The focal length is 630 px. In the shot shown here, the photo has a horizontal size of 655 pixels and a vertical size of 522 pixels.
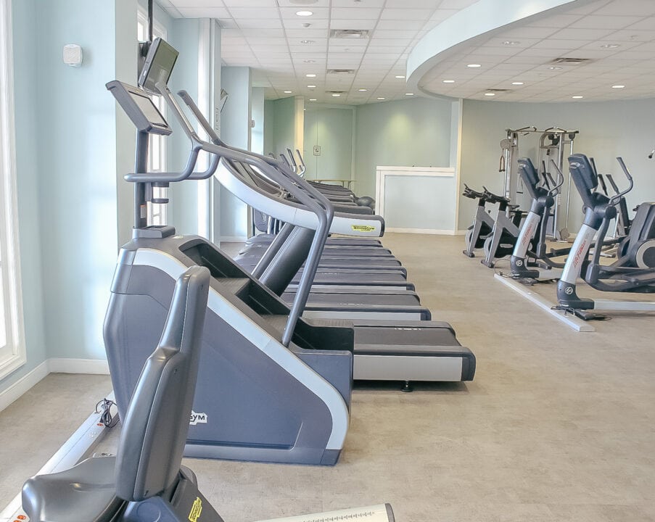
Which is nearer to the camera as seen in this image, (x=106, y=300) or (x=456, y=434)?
(x=456, y=434)

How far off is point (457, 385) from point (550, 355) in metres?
1.00

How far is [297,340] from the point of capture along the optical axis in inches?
108

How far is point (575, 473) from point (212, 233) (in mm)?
5548

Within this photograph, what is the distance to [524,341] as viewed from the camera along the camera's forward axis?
445 centimetres

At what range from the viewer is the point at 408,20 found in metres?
7.00

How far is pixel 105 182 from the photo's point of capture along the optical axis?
128 inches

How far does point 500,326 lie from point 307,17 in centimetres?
405

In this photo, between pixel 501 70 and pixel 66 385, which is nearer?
pixel 66 385

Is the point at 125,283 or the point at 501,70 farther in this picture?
the point at 501,70

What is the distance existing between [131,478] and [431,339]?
2.87 m

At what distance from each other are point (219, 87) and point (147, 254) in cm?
557

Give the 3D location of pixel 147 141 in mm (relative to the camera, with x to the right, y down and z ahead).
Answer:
(-675, -450, 2363)

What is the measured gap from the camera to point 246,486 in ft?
7.39

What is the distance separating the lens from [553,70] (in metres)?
8.48

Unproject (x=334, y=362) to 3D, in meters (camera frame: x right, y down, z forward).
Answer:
(0.03, 0.38, 2.38)

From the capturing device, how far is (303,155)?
1645 cm

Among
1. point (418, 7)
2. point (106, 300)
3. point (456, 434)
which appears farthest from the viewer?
point (418, 7)

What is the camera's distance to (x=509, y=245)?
26.3ft

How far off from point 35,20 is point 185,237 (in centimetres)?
157

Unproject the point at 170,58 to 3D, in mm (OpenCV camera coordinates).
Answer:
(-636, -819, 2545)

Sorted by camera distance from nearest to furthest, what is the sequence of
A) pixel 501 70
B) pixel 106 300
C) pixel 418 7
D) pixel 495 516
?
pixel 495 516, pixel 106 300, pixel 418 7, pixel 501 70

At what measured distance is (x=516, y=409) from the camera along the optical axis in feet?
10.3
